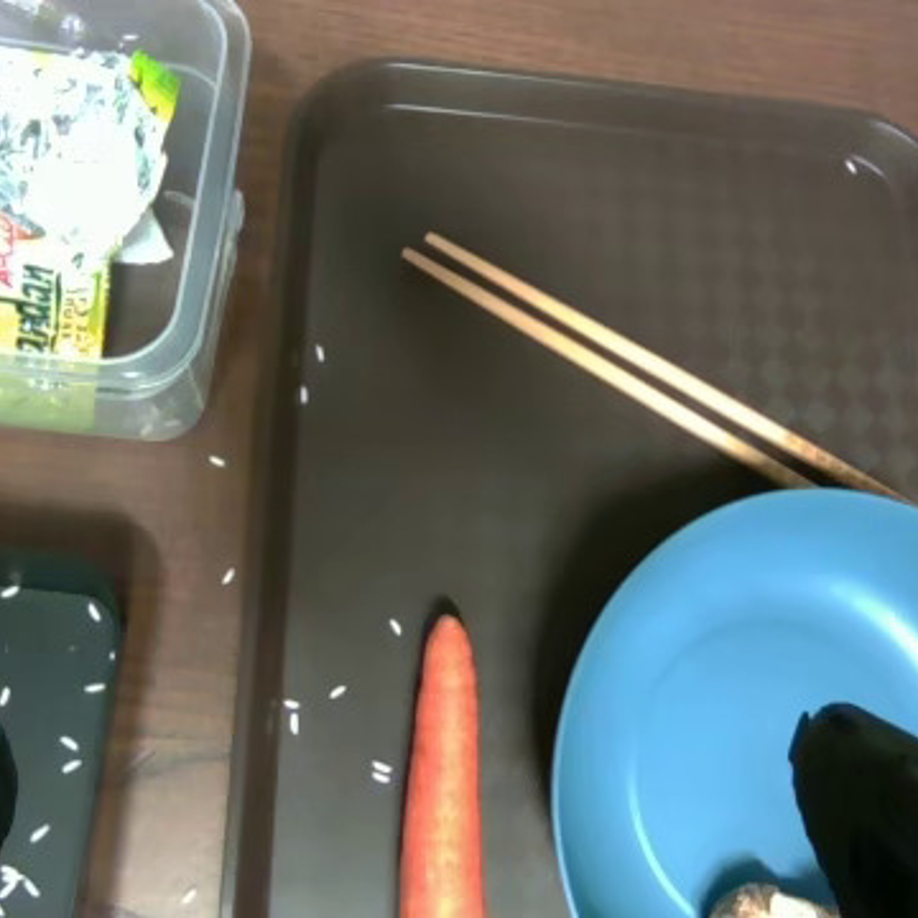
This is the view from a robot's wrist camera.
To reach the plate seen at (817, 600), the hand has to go right.
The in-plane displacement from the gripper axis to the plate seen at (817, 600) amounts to 156 millimeters to the right and 113 millimeters down.
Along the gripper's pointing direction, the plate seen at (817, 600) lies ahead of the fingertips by 187 millimeters.
